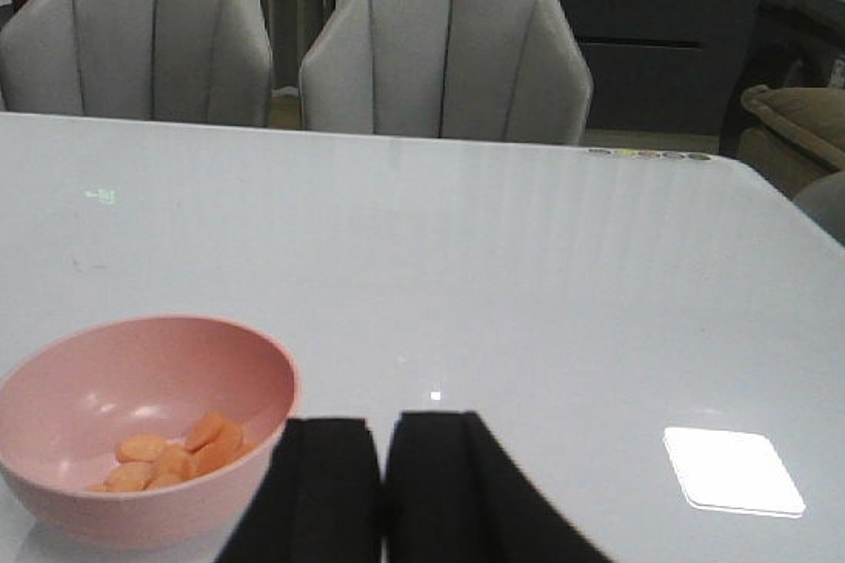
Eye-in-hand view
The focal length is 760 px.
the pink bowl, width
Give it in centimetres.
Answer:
About 12.5 cm.
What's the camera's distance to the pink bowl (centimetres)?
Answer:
Roughly 38.6 cm from the viewpoint.
